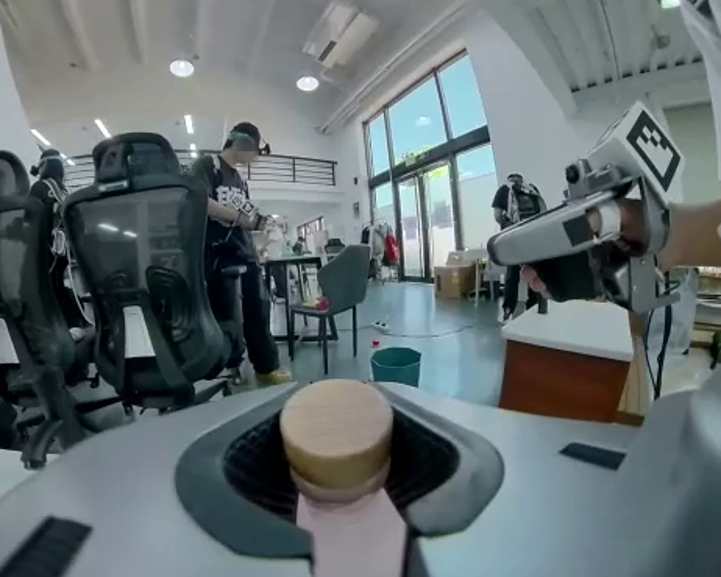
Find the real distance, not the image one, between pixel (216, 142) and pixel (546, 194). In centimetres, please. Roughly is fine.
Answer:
657 centimetres.
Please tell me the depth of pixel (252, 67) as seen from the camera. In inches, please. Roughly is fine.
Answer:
148 inches.
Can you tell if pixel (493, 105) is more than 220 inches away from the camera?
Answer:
No.
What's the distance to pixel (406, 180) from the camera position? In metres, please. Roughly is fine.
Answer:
4.69 metres.
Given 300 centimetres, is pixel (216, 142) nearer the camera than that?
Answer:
No.
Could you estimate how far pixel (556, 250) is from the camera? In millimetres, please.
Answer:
142 millimetres.
